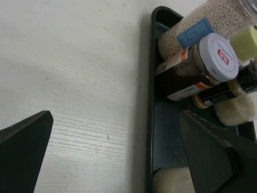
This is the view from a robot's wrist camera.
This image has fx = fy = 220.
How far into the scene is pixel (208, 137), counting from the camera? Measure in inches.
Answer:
3.9 in
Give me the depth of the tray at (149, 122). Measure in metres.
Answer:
0.263 m
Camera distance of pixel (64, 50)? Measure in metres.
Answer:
0.251 m
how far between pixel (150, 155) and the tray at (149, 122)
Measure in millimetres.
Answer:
39 mm
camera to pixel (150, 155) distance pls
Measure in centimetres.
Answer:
24.7 cm
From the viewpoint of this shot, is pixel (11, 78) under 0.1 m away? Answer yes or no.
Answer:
no
